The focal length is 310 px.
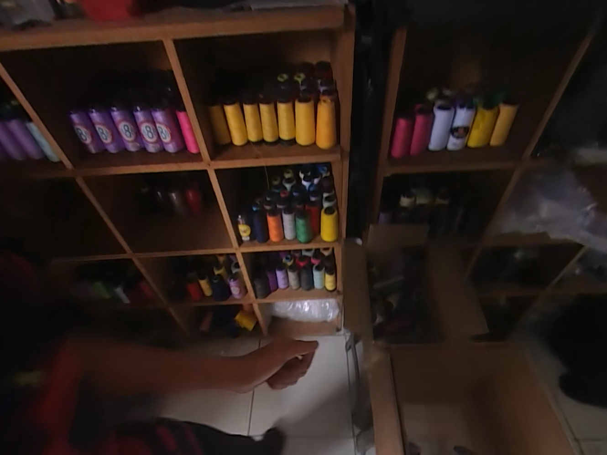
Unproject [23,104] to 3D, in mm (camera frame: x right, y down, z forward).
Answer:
(-563, -249, 622)

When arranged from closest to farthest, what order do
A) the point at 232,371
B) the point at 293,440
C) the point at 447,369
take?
1. the point at 232,371
2. the point at 447,369
3. the point at 293,440

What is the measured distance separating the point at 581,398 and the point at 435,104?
131.7cm

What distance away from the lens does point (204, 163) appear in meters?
0.76

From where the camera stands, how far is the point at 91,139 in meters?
0.75

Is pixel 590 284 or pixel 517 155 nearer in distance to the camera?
pixel 517 155

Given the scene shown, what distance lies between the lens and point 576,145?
739mm

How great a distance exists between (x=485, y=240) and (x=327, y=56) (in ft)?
2.32

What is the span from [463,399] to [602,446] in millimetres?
818

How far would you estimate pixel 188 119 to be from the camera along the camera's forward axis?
68.8cm

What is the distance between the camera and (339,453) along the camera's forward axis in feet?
3.70

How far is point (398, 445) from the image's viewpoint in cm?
53.8

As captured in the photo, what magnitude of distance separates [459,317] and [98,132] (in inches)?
40.45

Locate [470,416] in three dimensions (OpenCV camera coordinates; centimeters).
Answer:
(41.1, 46.7, 76.2)

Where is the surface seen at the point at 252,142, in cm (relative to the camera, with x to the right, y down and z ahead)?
(-12.9, -21.6, 78.3)

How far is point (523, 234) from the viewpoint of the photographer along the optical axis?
94.5cm

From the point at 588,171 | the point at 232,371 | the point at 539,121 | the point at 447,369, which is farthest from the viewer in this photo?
the point at 588,171

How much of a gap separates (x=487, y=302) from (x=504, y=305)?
61 millimetres

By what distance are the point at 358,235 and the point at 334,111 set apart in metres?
0.45

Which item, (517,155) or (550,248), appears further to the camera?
(550,248)

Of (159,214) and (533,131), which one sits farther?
(159,214)

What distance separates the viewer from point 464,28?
2.221 feet

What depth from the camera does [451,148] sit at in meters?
0.80
